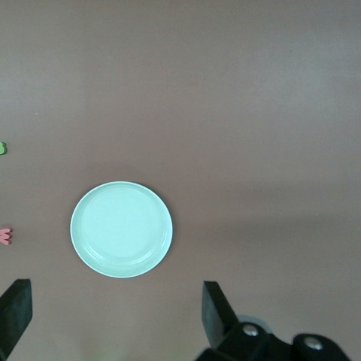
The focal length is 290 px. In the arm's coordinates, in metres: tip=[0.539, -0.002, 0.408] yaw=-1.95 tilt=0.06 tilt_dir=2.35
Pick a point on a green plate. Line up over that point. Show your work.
Green plate: pixel (120, 229)
Where the gripper would land: (135, 176)
Gap right in the picture ≈ -0.033 m
Gap up in the picture ≈ -0.107 m
Picture right, in the arm's axes = (cos(yaw), sin(yaw)) = (cos(-1.95), sin(-1.95)) = (-0.370, -0.929)
Picture up, in the arm's axes = (-sin(yaw), cos(yaw)) = (0.929, -0.370)
Move = gap right × picture right + gap up × picture up = -0.033 × (-0.370, -0.929) + (-0.107) × (0.929, -0.370) = (-0.087, 0.070) m
Goal = tip + move = (0.539, -0.002) + (-0.087, 0.070) = (0.452, 0.068) m
Distance to move = √((-0.087)² + 0.070²) = 0.112 m
Lined up already (within 0.02 m)? 0.112 ≥ 0.02, so no
